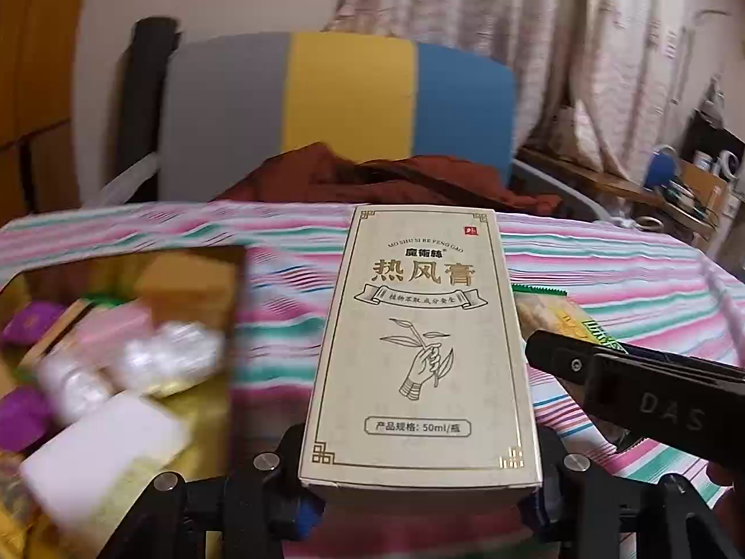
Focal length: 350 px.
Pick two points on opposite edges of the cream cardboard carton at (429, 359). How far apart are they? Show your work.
Physical size ~ 4.8 cm
Endpoints: (320, 359), (523, 359)
Apparent size = 523 - 320 = 203 px
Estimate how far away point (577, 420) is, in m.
0.21
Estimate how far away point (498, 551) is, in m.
0.14
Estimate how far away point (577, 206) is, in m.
0.87
